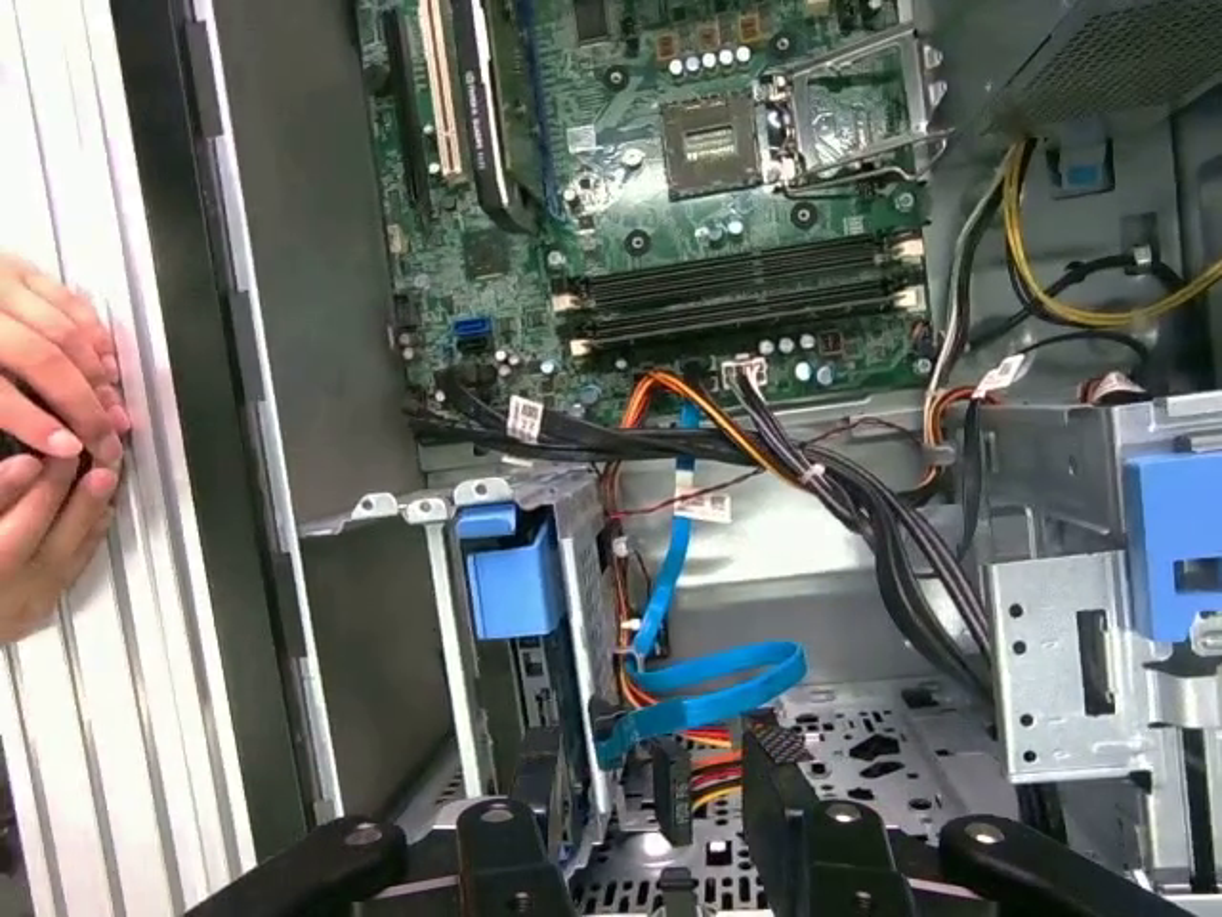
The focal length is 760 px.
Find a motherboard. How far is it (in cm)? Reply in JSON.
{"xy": [631, 186], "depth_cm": 34.9}
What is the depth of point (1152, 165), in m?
0.324
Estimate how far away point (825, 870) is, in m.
0.096
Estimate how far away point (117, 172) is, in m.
0.408
